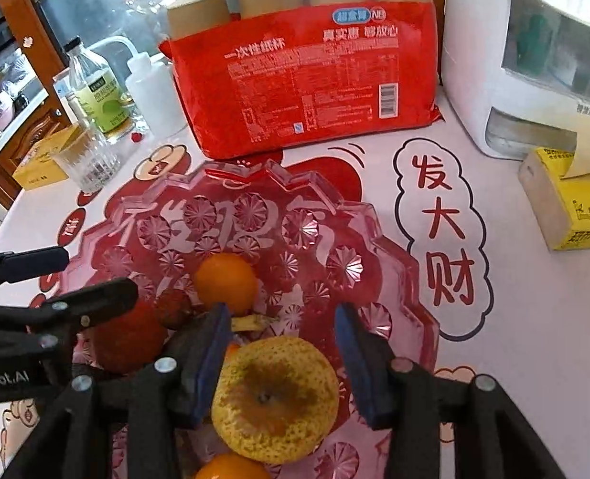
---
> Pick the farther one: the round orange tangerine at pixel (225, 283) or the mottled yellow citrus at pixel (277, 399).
The round orange tangerine.
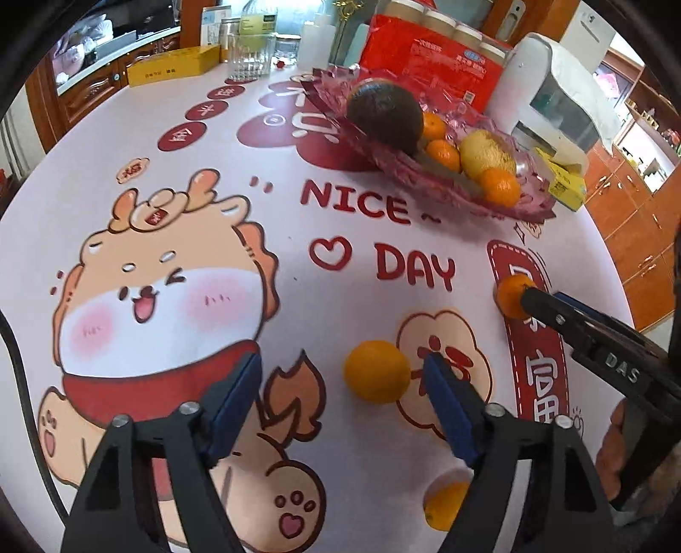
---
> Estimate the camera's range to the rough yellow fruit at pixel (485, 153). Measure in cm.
18.6 centimetres.
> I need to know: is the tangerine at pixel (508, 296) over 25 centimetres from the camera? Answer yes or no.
No.
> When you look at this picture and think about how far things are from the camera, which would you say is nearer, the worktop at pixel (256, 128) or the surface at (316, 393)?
The surface at (316, 393).
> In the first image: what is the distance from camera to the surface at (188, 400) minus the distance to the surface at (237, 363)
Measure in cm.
-6.4 centimetres.
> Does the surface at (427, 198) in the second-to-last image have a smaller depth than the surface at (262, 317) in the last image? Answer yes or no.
No.
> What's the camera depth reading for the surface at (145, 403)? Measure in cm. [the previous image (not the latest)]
5.7 centimetres.
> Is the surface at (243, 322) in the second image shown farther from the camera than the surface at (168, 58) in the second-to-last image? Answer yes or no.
No.
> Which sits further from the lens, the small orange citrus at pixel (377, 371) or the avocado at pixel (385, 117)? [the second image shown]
The avocado.
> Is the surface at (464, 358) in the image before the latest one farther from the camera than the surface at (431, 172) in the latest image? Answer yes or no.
Yes.
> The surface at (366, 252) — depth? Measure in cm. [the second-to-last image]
17.1 centimetres.
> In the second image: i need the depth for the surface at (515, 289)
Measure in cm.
16.7 centimetres.
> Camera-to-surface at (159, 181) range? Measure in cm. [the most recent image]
17.4 centimetres.
